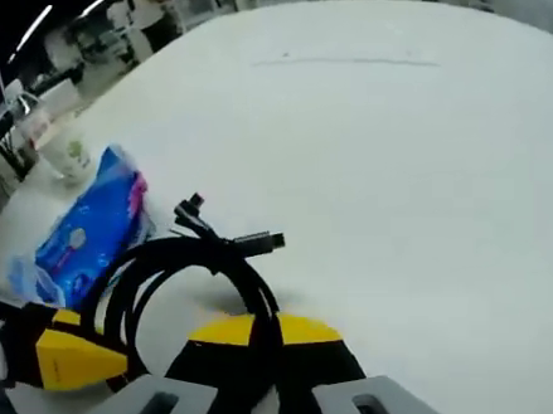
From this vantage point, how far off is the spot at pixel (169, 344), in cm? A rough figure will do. Maybe 15 cm.
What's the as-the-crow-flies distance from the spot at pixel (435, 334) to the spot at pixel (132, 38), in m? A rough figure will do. Around 3.93 m, point to point.
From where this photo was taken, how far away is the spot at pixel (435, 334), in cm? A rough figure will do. Around 12 cm.
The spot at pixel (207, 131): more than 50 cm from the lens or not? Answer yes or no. No
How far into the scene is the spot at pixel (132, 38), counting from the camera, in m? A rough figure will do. Around 2.64 m.
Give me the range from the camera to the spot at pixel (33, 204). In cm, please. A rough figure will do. Looks like 30 cm.
